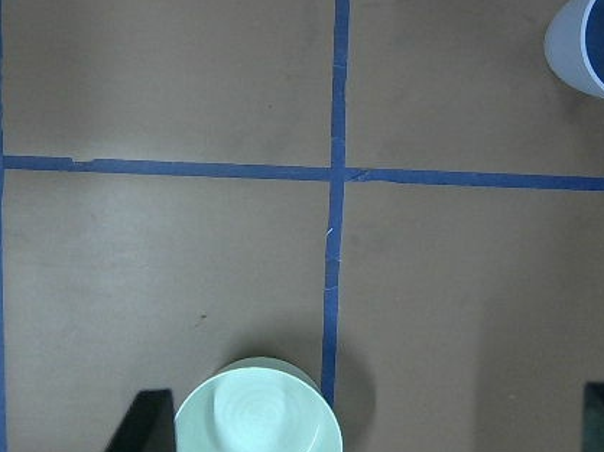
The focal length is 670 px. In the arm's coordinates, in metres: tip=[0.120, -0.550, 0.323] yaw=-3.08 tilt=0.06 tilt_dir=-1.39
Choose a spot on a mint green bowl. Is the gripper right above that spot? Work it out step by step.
Mint green bowl: at (259, 433)
Where the gripper would land: (347, 216)
Gap right in the image ≈ -0.068 m
Gap up in the image ≈ -0.163 m
Image right, in the arm's axes = (cos(yaw), sin(yaw)) = (cos(-3.08), sin(-3.08)) = (-0.998, -0.062)
Image up, in the arm's axes = (-sin(yaw), cos(yaw)) = (0.062, -0.998)
Move = gap right × image right + gap up × image up = -0.068 × (-0.998, -0.062) + (-0.163) × (0.062, -0.998) = (0.058, 0.167) m
New position = tip + move = (0.120, -0.550) + (0.058, 0.167) = (0.178, -0.383) m
Length of the move = √(0.058² + 0.167²) = 0.177 m
Lined up (within 0.02 m)? 0.177 ≥ 0.02, so no
